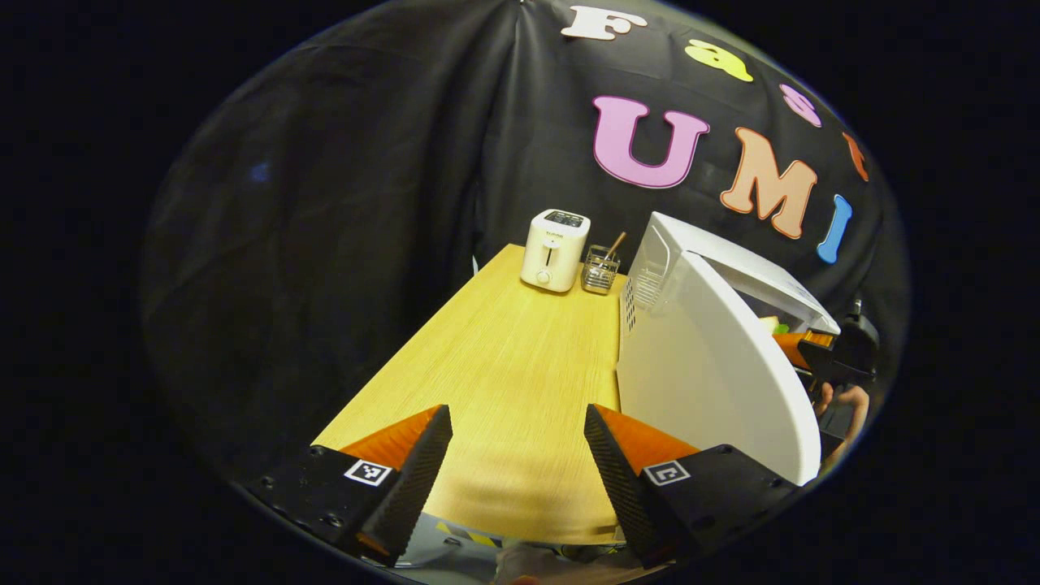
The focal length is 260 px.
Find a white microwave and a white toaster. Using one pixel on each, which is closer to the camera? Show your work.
White microwave: pixel (731, 276), depth ~ 25.6 cm
White toaster: pixel (555, 249), depth ~ 52.4 cm
Comparison: 25.6 < 52.4
Closer: white microwave
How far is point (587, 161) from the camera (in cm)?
64.2
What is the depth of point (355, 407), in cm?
24.8
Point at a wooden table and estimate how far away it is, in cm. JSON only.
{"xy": [504, 366], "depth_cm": 37.2}
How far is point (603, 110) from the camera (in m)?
0.529
